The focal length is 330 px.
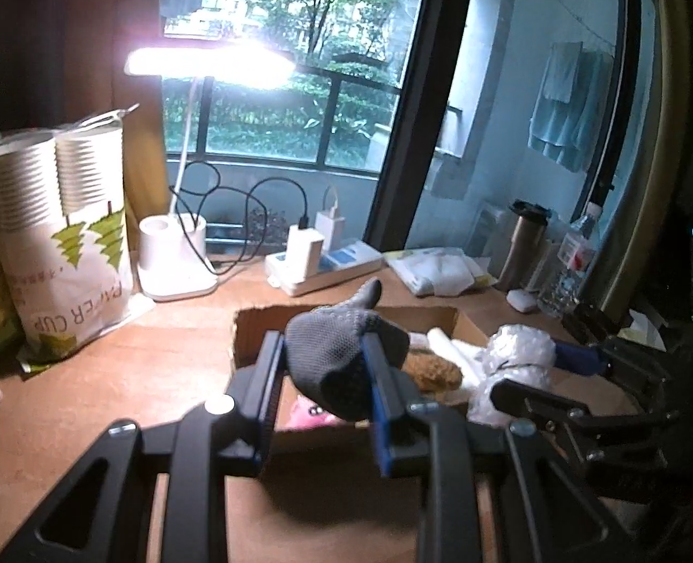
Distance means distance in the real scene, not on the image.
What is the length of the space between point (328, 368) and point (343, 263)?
0.391 metres

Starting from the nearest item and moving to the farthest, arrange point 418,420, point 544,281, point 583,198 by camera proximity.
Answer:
point 418,420
point 544,281
point 583,198

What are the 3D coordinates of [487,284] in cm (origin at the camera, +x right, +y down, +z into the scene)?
(26.1, 0.8, 57.0)

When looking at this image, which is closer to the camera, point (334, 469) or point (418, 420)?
point (418, 420)

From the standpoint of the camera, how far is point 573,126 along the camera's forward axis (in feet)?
4.433

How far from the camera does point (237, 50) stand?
209 mm

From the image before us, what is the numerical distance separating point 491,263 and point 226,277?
0.483 m

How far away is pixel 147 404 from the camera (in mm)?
240

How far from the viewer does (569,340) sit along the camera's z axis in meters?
0.490

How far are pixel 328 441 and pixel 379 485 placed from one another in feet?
0.230

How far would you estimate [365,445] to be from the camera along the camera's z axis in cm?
25.1

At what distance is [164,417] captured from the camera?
0.236m

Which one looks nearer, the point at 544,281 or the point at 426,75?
the point at 426,75

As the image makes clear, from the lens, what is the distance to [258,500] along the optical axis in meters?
0.204

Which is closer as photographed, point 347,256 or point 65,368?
point 65,368

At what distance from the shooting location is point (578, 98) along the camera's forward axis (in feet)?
4.088

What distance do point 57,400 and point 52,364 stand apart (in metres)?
0.048

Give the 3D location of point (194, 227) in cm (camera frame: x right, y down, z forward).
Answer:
(-19.4, -6.8, 38.4)

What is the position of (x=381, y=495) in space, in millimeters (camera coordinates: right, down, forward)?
(33, 179, 232)

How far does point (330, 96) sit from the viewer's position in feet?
1.905

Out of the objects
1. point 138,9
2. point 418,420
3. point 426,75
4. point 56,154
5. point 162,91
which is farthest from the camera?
point 426,75

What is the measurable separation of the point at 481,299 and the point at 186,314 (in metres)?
0.469

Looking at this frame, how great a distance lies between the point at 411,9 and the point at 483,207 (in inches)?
77.60
